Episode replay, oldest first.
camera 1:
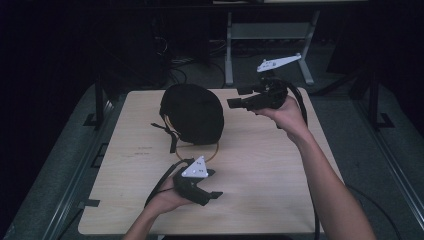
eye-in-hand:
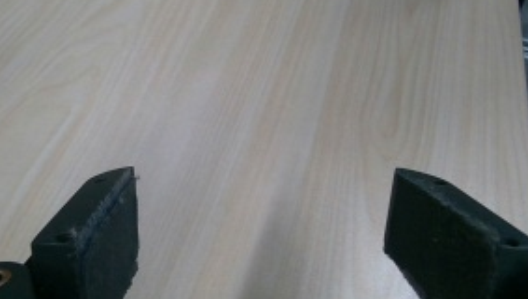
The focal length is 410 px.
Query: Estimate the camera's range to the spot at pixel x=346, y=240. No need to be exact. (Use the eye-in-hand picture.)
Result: ~17 cm
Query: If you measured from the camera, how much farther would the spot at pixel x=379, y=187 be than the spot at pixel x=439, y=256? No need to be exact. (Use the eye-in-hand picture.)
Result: ~10 cm
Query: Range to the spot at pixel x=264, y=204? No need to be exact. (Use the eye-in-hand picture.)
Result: ~18 cm
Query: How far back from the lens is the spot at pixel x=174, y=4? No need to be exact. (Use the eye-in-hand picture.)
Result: ~25 cm
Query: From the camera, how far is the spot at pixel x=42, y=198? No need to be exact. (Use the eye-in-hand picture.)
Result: ~17 cm
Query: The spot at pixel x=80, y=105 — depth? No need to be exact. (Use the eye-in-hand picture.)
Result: ~20 cm
